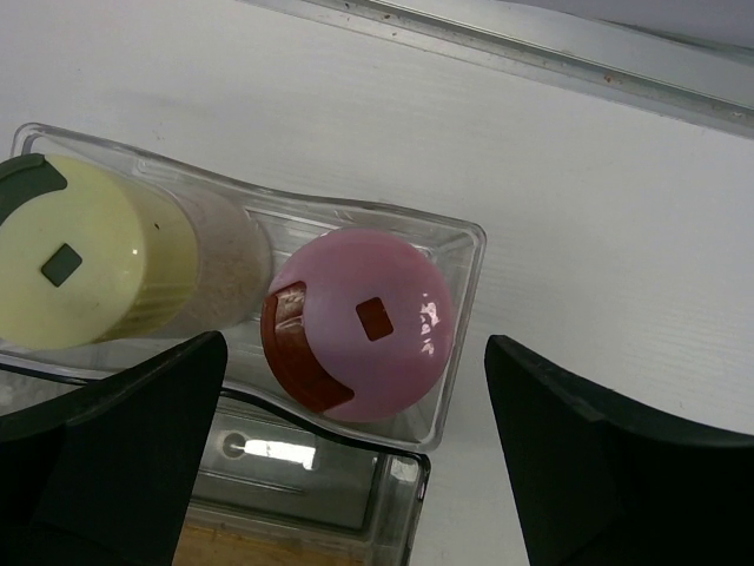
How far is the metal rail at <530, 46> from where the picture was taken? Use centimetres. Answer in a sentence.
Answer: It's roughly 22.9 cm from the lens.
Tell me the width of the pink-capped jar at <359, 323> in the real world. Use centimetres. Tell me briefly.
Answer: 4.6 cm or so.
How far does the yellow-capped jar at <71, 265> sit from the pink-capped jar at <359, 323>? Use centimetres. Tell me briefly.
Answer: Around 6.9 cm.
